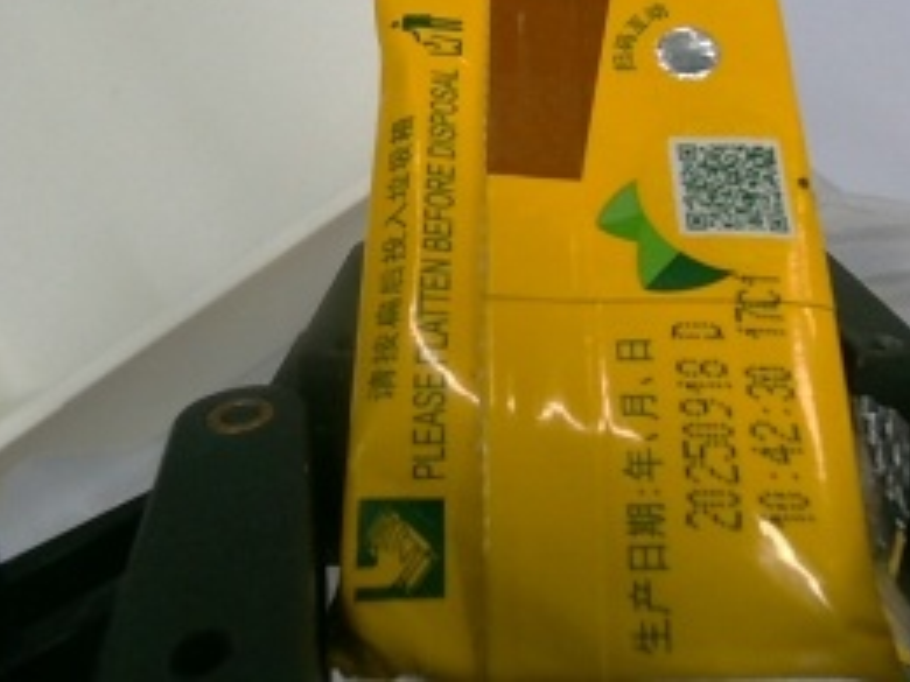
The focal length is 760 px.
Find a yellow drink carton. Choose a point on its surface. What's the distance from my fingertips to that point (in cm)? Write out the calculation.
Where the fingertips would meet: pixel (597, 306), depth: about 11.2 cm
Yellow drink carton: pixel (586, 351), depth: about 7.2 cm
Ahead = object depth - fingertip depth = 7.2 - 11.2 = -4.0 cm
Right of the fingertips: about -0.4 cm
Down from the fingertips: about 0.2 cm
Total distance = sqrt(ahead^2 + right^2 + down^2) = sqrt((-4.0)^2 + (-0.4)^2 + 0.2^2) = 4.0 cm
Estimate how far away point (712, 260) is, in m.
0.075
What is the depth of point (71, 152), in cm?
25.0
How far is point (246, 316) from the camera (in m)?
0.176
